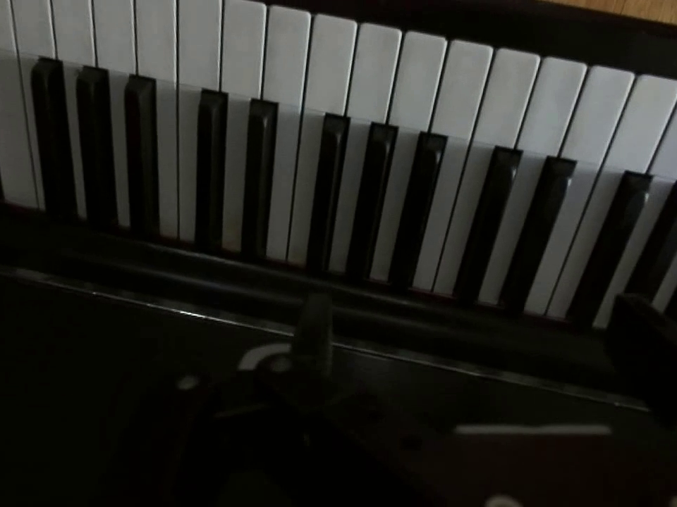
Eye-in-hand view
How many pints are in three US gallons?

There are 24 US pints in three US gallons.

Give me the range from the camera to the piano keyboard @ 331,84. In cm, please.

27.7 cm.

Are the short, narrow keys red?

No, they're black.

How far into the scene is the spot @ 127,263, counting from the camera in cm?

31.6 cm.

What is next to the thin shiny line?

A dark ledge runs next to the thin shiny line, between it and the keys.

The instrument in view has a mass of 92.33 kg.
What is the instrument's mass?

92.33 kg.

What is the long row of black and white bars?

A piano keyboard.

